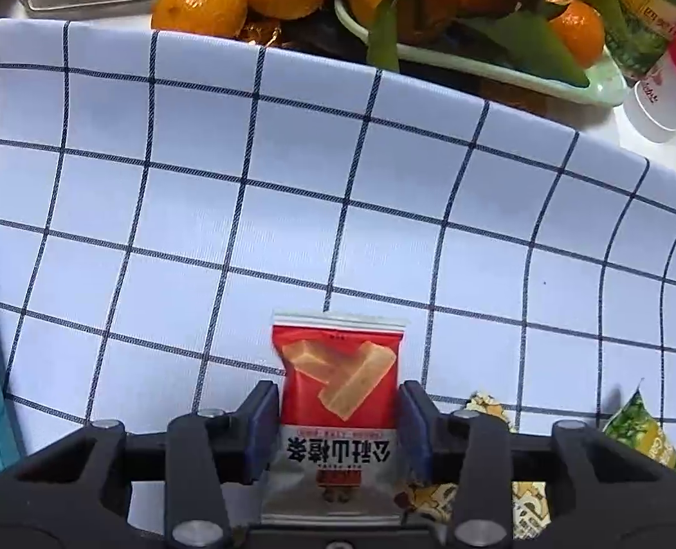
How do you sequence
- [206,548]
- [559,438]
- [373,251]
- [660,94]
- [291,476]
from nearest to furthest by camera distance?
[206,548]
[559,438]
[291,476]
[373,251]
[660,94]

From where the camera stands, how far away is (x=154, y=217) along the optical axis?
0.185m

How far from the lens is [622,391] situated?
0.616ft

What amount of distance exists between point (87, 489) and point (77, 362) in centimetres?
12.0

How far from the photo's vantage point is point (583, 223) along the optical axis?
19.5 cm

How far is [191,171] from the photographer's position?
18.5 cm

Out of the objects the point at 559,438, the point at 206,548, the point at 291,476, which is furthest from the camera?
the point at 291,476

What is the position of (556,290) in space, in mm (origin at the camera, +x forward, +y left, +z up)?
(199, -98, -7)

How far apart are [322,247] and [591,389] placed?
13.3cm

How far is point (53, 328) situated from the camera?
0.169 metres

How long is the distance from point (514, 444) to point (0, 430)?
0.553 ft

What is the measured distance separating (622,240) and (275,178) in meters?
0.162

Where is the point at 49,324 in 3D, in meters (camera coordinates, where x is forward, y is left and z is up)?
(0.170, 0.117, -0.020)

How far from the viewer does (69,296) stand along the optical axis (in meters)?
0.174

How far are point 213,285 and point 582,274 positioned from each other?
0.533ft

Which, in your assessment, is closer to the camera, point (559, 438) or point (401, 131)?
point (559, 438)

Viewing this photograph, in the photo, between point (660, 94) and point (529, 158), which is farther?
point (660, 94)

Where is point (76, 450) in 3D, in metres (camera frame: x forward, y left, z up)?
(0.080, 0.051, -0.034)

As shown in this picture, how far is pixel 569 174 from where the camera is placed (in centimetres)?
18.1

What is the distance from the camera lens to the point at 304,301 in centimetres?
18.6

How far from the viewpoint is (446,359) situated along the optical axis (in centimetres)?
18.4

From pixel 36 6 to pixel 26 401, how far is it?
8.87 inches
